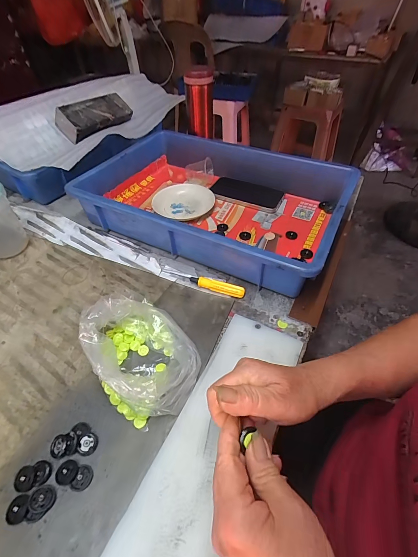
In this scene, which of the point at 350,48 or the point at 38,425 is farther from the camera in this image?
the point at 350,48

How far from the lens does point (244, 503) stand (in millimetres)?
176

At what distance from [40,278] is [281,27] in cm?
143.6

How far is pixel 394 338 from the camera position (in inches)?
11.83

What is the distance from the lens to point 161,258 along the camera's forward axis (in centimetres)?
46.5

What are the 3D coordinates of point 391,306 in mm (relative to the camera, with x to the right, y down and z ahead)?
(717, 110, 1113)

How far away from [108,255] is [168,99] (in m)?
0.498

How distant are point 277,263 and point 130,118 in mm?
518

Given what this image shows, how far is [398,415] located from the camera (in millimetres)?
258

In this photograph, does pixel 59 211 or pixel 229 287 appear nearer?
pixel 229 287

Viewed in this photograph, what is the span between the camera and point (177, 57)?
1.605 meters

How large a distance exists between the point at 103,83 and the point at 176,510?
0.784m

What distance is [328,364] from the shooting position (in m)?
0.270

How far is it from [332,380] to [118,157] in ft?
1.688

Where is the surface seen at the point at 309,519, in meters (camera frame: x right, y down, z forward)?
(0.062, 0.149, 0.175)

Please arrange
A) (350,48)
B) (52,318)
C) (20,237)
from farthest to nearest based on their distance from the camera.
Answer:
(350,48) > (20,237) > (52,318)

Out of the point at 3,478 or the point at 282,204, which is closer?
the point at 3,478

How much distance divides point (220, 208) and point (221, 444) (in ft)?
1.401

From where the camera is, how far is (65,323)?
1.253ft

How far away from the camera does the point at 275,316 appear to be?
383 millimetres

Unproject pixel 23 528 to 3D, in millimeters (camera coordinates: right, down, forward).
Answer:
(-157, 212, 240)

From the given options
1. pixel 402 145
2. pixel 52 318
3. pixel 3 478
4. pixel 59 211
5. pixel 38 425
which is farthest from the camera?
pixel 402 145

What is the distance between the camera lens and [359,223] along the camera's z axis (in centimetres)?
140.5
